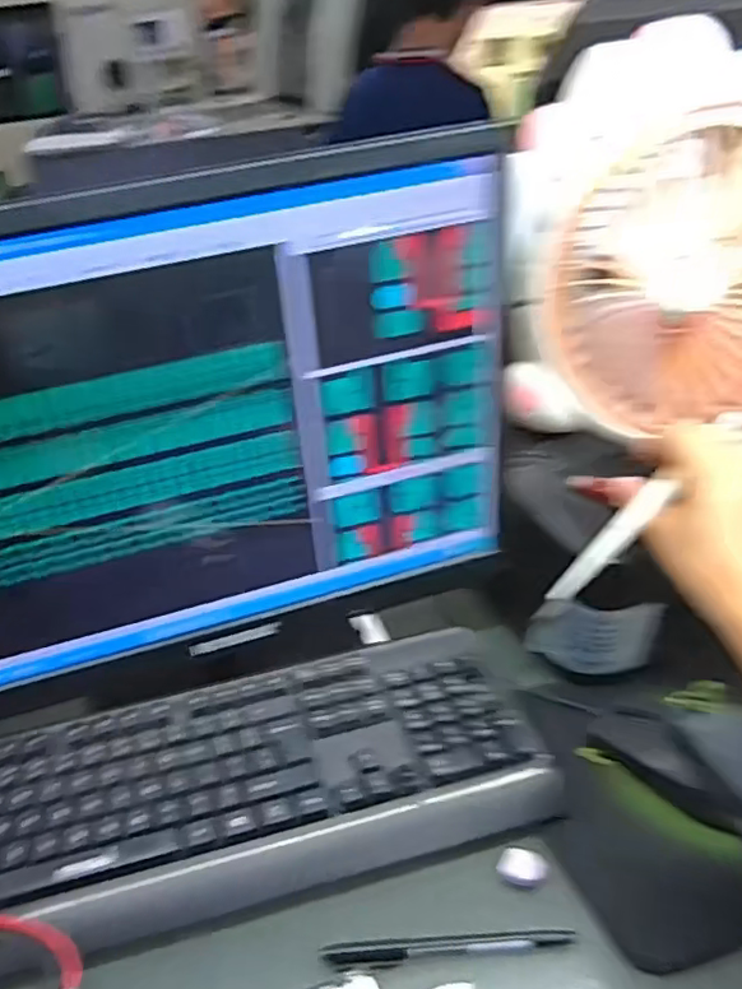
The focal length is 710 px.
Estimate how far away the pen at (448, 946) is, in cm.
39.2
